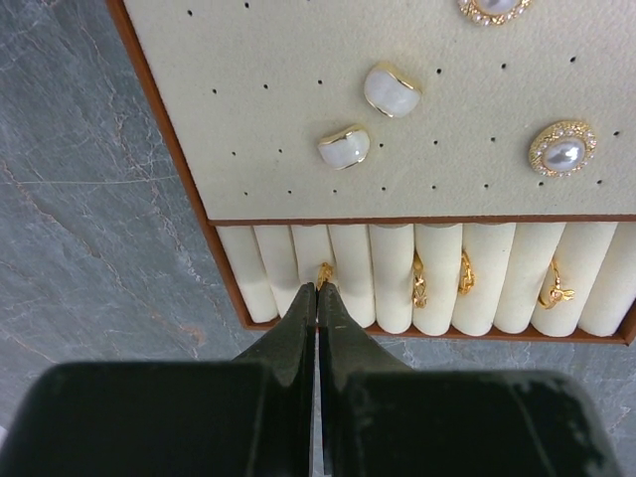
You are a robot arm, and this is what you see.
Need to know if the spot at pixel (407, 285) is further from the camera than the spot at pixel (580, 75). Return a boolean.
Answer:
true
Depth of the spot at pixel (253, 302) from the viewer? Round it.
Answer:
0.17 meters
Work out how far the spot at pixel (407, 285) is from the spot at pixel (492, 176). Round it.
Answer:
0.05 meters
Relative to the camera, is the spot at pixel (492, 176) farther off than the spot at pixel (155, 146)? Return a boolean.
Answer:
false
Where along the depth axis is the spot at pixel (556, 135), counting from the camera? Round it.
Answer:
0.10 meters
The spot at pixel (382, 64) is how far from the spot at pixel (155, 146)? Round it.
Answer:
0.09 meters
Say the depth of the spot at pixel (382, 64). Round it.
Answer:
0.09 meters
